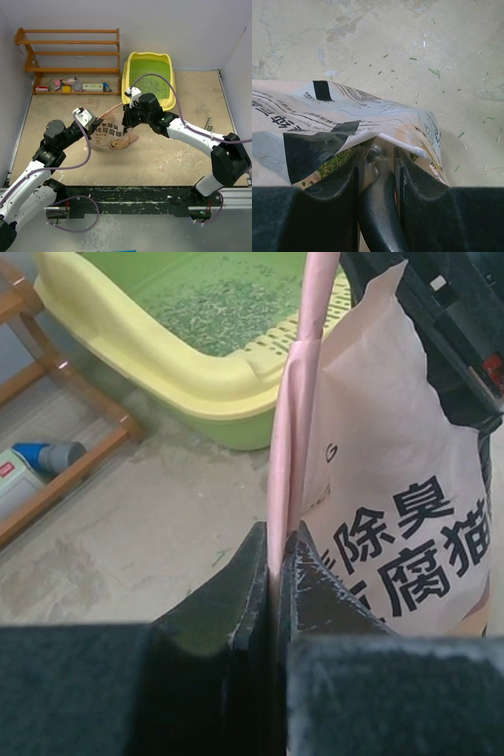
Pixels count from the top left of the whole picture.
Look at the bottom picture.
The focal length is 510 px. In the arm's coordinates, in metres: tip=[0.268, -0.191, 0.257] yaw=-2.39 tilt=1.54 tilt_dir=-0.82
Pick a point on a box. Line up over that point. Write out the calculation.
Box: pixel (132, 324)
Where the gripper would land: (351, 721)
Error right in the picture ≈ -0.146 m
Error up in the picture ≈ 0.262 m
Picture right, in the arm's axes = (cos(yaw), sin(yaw)) = (cos(-2.39), sin(-2.39)) = (-0.731, -0.683)
Picture up, in the arm's axes = (-sin(yaw), cos(yaw)) = (0.683, -0.731)
Move = error right * picture right + error up * picture up = -0.146 * (-0.731, -0.683) + 0.262 * (0.683, -0.731) = (0.286, -0.092) m
Goal = tip + move = (0.268, -0.191) + (0.286, -0.092) = (0.554, -0.283) m
Distance to move = sqrt(0.286^2 + (-0.092)^2) = 0.300 m
Lined up already (within 0.02 m)? 0.300 >= 0.02, so no
